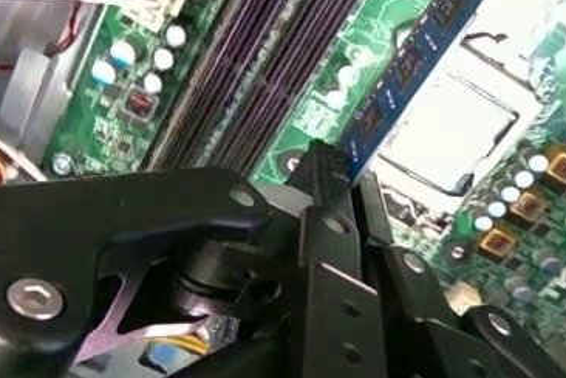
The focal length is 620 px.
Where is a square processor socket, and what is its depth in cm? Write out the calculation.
Location: (470, 113)
Edge pixels: (409, 196), (501, 72)
Apparent size = √((501 - 409)² + (196 - 72)²) = 154 px
True size ≈ 5.3 cm
Depth = focal length × true size / apparent size = 620 × 5.3 / 154 = 21.3 cm
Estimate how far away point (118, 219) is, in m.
0.094
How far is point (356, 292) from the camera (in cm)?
10.2
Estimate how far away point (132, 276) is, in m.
0.100
